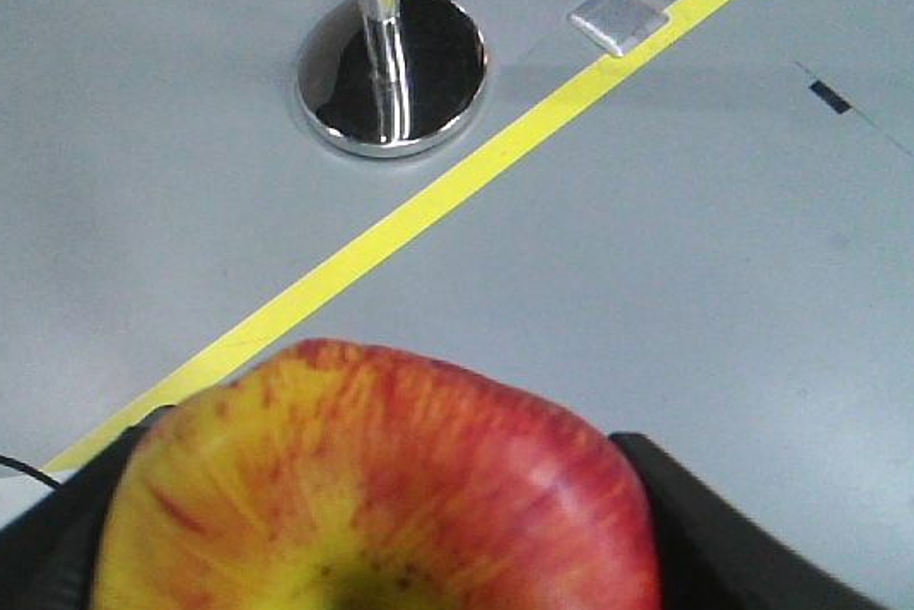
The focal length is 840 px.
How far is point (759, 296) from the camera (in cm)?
117.3
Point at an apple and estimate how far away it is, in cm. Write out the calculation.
Pixel: (354, 530)
Edges: (105, 528), (650, 528)
Size in the image = 650 - 105 = 545 px
Physical size ~ 6.1 cm
Distance = focal length * physical size / size in the image = 840 * 6.1 / 545 = 9.4 cm
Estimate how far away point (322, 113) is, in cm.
133.6
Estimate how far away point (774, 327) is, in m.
1.153
